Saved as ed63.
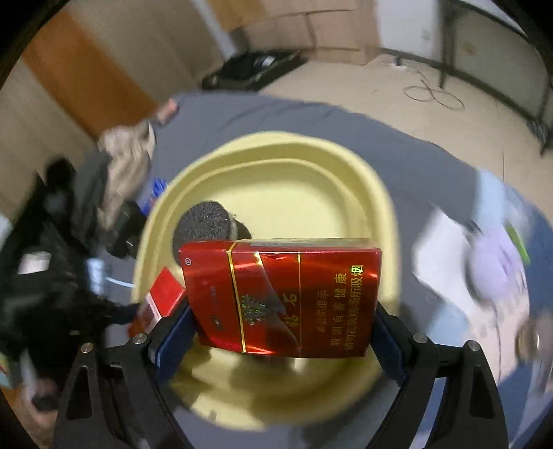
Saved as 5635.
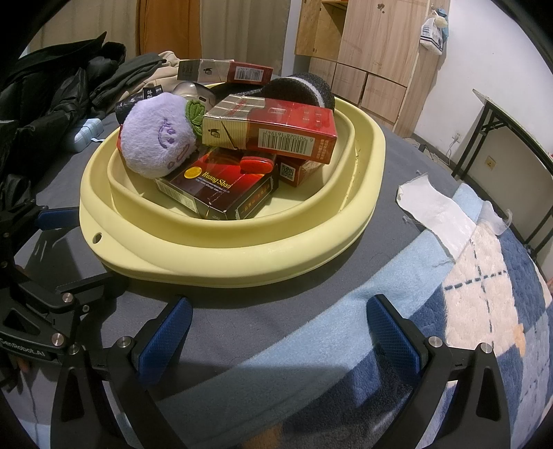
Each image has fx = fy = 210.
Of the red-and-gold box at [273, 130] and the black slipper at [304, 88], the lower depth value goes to the red-and-gold box.
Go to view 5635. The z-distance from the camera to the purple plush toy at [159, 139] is 117 mm.
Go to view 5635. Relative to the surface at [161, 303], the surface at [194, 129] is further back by 28 mm.
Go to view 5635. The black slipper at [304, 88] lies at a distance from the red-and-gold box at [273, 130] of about 87 mm.
